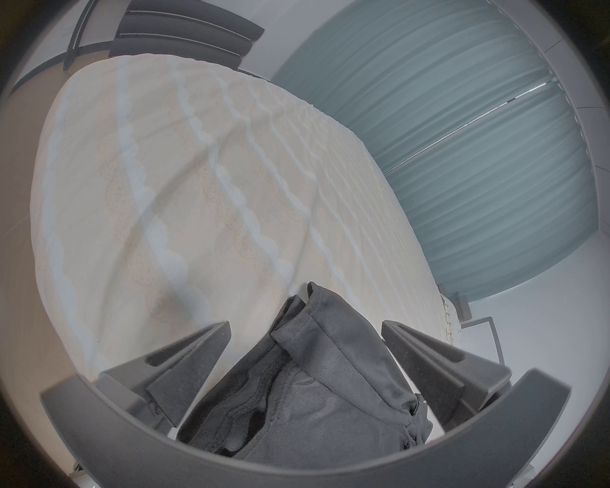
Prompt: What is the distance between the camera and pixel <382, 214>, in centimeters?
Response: Estimated at 53.1 centimeters.

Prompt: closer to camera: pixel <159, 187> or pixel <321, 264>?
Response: That's pixel <159, 187>.

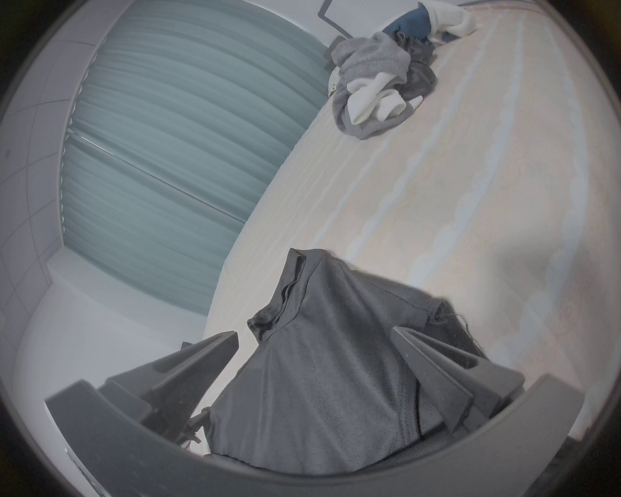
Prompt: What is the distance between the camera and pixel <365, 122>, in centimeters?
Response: Estimated at 22.7 centimeters.

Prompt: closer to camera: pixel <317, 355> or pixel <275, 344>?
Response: That's pixel <317, 355>.

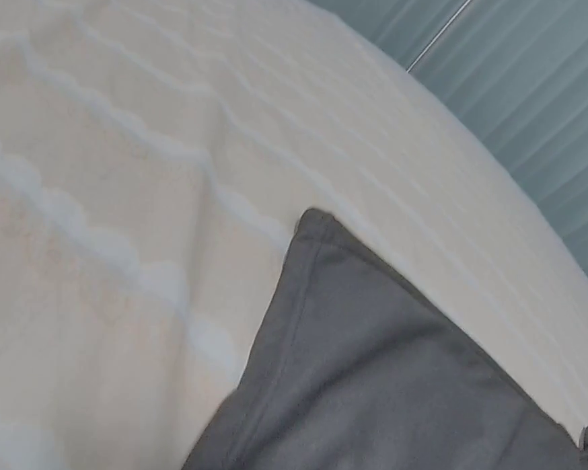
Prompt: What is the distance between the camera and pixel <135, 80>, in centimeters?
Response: Estimated at 23.4 centimeters.

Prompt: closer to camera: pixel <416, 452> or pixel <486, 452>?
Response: That's pixel <416, 452>.

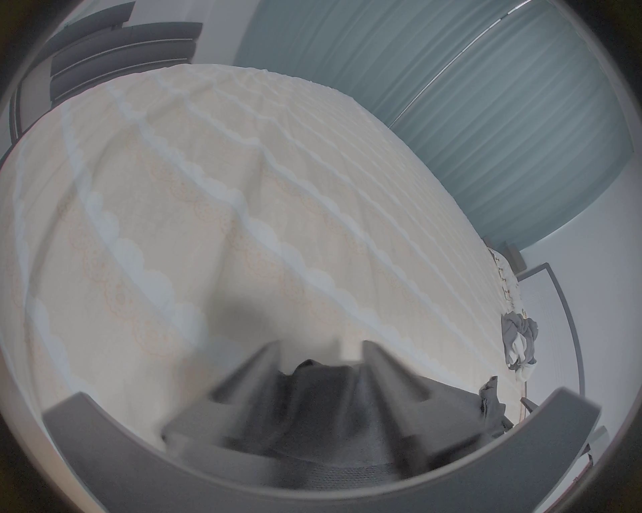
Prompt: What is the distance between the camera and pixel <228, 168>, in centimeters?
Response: Estimated at 13.3 centimeters.

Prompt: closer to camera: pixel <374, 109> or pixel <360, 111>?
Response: That's pixel <360, 111>.

